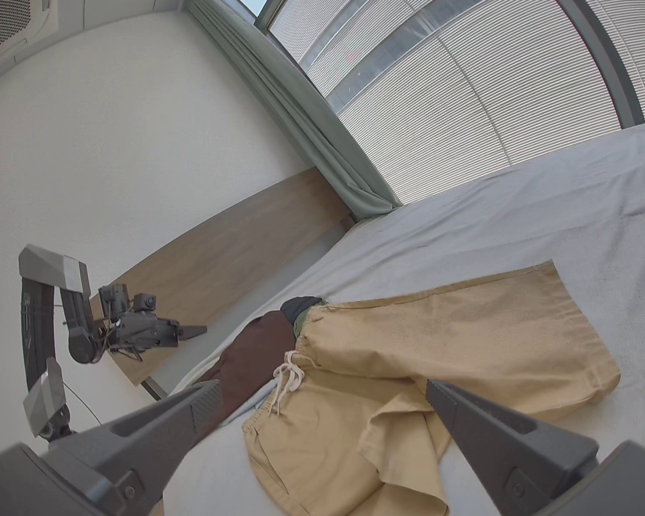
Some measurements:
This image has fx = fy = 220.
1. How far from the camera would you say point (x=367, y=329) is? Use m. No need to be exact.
0.38 metres
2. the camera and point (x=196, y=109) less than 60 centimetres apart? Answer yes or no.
No
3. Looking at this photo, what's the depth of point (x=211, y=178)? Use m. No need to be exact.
1.06 metres
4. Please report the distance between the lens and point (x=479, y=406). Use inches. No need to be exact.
2 inches
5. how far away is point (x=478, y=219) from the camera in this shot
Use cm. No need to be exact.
51 centimetres
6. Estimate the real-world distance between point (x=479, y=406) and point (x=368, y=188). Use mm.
1297 millimetres
